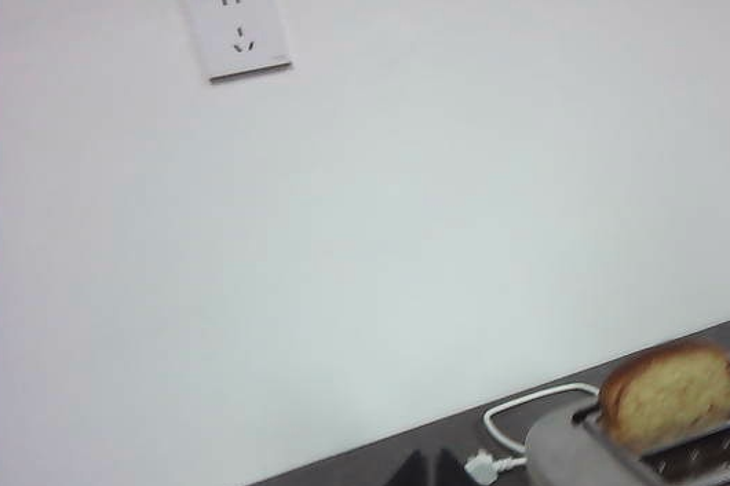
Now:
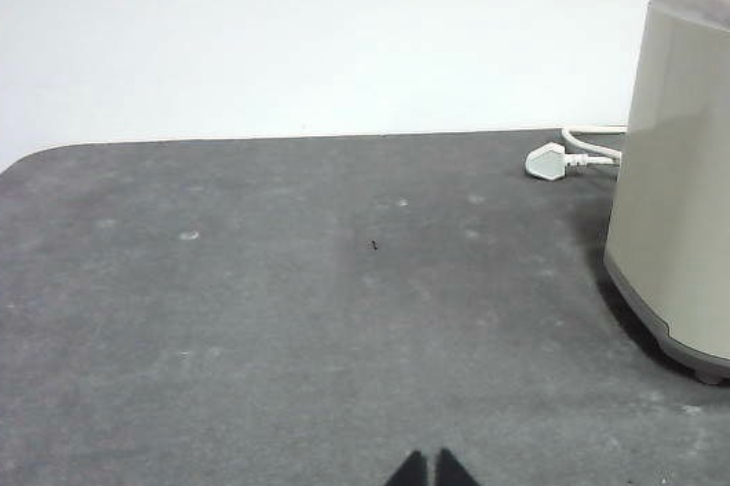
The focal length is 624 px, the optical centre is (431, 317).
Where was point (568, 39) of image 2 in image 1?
[467, 341]
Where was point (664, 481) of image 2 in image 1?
out of view
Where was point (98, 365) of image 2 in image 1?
out of view
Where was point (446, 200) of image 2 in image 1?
out of view
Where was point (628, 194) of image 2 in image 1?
out of view
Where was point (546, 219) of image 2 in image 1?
out of view
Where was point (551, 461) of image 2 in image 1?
out of view
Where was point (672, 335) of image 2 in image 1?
out of view
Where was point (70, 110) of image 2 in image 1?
out of view
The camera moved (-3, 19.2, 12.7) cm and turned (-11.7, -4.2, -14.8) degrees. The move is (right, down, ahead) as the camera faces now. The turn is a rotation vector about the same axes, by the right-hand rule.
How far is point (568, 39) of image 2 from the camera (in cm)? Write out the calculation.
Same point in image 1: (467, 341)
Lens distortion: small
With the camera's turn undone = (467, 341) rotated by (11.7, 4.2, 14.8) degrees = (523, 228)
Disparity in y = 228 - 39 = 189 px
Pixels from centre = 228 - 317 = -89 px
Depth = (focal length × move down - pixels from centre × move ahead) / disparity = (624 × 19.2 - (-89) × 12.7) / 189 = (11980.8 - (-1130.3)) / 189 = 13111.1 / 189 = 69.4 cm
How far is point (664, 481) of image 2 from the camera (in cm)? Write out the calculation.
Same point in image 1: out of view, so can't triangulate
Estimated depth ≈ 28.1 cm
